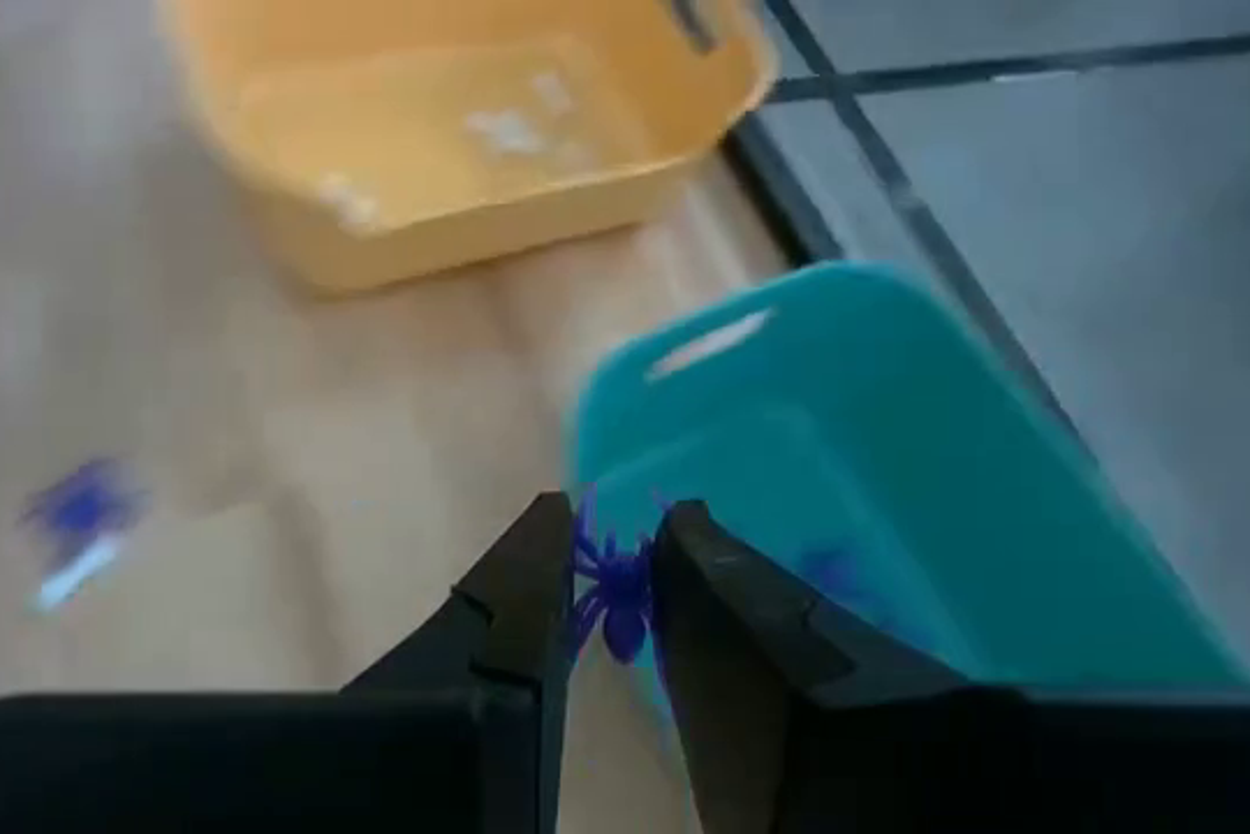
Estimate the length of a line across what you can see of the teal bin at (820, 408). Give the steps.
Physical size: about 17.3 cm
Opposite edges: (617, 352), (1167, 565)
Size in pixels = sqrt((1167 - 617)^2 + (565 - 352)^2) = 590 px
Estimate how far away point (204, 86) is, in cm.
22.8
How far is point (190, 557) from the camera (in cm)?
24.0
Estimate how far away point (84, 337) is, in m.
0.26
